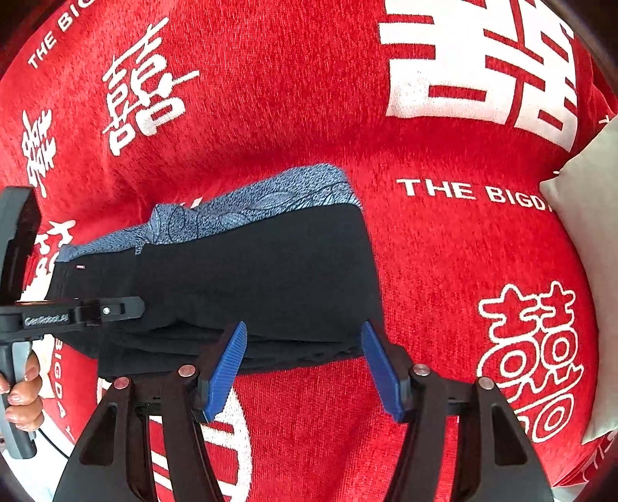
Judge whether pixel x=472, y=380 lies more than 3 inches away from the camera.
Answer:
Yes
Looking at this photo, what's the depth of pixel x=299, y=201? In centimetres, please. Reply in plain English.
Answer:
From the lens, pixel x=299, y=201 is about 19.5 centimetres away.
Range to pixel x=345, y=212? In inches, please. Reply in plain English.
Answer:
Looking through the camera, pixel x=345, y=212 is about 7.3 inches away.
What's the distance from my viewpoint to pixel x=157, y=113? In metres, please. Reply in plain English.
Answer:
The range from the camera to pixel x=157, y=113 is 0.192 metres.
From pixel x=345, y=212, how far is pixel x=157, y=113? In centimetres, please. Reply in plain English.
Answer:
The direct distance between pixel x=345, y=212 and pixel x=157, y=113 works out to 23.6 centimetres.
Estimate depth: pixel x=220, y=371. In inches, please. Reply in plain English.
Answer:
The range from the camera to pixel x=220, y=371 is 3.0 inches.
